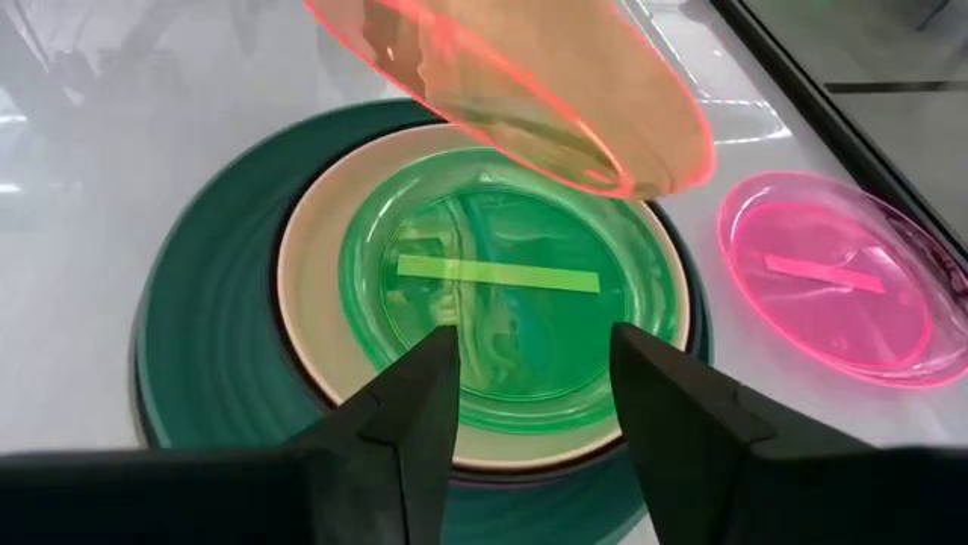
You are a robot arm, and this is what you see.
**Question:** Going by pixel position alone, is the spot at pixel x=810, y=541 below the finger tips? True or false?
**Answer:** True

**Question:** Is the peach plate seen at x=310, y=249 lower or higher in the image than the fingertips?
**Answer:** Higher

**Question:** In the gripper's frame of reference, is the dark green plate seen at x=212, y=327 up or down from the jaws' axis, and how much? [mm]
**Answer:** Down: 42 millimetres

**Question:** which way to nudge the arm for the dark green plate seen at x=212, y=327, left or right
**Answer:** Left

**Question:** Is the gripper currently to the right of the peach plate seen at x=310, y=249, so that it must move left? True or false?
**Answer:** True

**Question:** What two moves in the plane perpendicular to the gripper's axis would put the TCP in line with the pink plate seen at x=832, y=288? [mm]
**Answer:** Right: 205 millimetres / down: 58 millimetres

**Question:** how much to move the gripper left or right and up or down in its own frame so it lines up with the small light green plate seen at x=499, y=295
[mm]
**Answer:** Left: 3 millimetres / down: 38 millimetres

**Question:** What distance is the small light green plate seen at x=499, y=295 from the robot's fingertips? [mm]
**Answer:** 131 millimetres

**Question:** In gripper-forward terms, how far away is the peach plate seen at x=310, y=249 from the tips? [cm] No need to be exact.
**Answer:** 11 centimetres

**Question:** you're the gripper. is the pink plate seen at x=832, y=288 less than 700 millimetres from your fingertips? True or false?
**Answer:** True

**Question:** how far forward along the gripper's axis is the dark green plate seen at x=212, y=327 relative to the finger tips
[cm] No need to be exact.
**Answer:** 10 centimetres

